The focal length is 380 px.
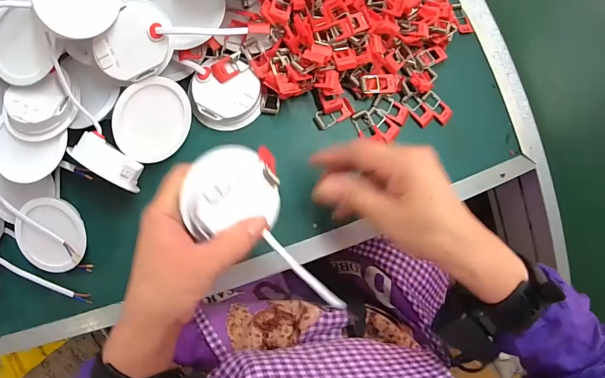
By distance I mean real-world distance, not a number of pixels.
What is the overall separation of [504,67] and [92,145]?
0.425 m

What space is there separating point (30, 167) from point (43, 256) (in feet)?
0.279

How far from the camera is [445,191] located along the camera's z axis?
248mm

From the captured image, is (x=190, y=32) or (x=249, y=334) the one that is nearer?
(x=190, y=32)

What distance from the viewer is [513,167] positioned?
37.2 cm

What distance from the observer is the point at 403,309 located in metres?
0.431

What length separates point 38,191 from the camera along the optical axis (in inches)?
11.09

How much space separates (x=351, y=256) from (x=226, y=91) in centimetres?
24.7

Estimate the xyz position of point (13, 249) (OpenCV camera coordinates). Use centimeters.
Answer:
(-28.8, 5.9, 30.0)

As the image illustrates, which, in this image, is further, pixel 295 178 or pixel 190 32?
pixel 295 178

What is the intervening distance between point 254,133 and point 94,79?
0.502ft

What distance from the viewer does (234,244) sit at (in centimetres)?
24.0

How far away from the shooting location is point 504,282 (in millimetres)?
246

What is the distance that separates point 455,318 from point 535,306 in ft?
0.220

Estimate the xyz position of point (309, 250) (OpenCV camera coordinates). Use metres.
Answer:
(0.007, 0.053, 0.330)

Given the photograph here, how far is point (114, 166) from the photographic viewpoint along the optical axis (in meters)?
0.266

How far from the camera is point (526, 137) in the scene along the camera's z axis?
14.99 inches

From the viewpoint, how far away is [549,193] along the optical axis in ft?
1.274

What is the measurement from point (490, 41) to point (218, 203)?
348mm

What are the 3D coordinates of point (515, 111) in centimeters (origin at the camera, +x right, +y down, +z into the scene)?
(24.2, -8.8, 37.8)
